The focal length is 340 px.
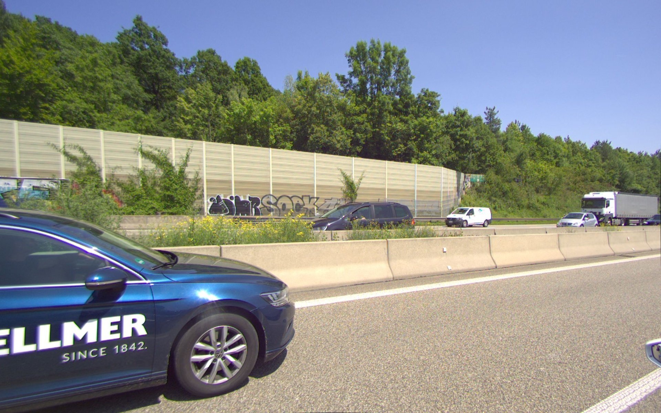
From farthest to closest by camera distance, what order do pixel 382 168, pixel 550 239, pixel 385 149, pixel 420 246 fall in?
1. pixel 385 149
2. pixel 382 168
3. pixel 550 239
4. pixel 420 246

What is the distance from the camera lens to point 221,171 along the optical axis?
2479 centimetres

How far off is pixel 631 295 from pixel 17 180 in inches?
1063

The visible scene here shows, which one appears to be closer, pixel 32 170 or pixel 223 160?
pixel 32 170

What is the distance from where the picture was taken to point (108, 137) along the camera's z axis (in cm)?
2120

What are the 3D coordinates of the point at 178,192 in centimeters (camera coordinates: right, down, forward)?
(-1059, -110, 2325)

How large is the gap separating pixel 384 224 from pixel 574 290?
4122 mm

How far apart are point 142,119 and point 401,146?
2567cm

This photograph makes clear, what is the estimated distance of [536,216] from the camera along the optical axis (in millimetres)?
45740

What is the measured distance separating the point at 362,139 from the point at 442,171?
437 inches

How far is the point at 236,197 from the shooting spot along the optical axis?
25548mm

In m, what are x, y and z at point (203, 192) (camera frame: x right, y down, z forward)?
(-9.27, -1.15, 24.26)

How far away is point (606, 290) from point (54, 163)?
84.7ft

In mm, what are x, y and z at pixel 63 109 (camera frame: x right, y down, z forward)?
(-22451, -7907, 28187)

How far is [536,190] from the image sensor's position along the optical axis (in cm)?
6706

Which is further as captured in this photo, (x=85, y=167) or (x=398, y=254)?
(x=85, y=167)

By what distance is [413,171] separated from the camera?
35209mm

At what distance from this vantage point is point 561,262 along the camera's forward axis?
986cm

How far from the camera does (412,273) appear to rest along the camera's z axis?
294 inches

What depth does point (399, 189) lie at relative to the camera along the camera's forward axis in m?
34.3

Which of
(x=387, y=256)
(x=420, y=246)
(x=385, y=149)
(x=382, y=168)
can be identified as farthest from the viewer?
(x=385, y=149)

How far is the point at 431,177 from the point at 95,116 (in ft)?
106
